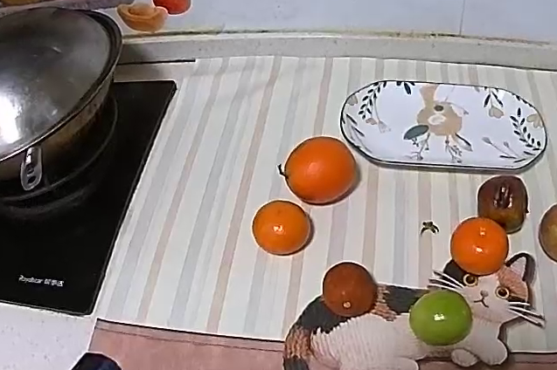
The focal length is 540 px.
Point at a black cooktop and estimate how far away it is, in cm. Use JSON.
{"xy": [24, 260], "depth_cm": 59.5}
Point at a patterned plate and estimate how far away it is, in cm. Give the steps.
Location: (393, 122)
Opposite edges: (340, 118), (546, 132)
Apparent size = sqrt((546 - 340)^2 + (132 - 118)^2) = 206 px
Physical size ≈ 28.1 cm
Distance from the camera = focal length * physical size / apparent size = 540 * 28.1 / 206 = 73.7 cm
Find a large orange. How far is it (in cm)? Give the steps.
Location: (321, 169)
Opposite edges: (290, 187), (352, 153)
Apparent size = sqrt((352 - 290)^2 + (187 - 153)^2) = 71 px
Physical size ≈ 8.1 cm
Distance from the camera = focal length * physical size / apparent size = 540 * 8.1 / 71 = 61.6 cm
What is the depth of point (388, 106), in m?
0.737
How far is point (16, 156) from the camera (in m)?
0.501
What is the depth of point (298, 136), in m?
0.722
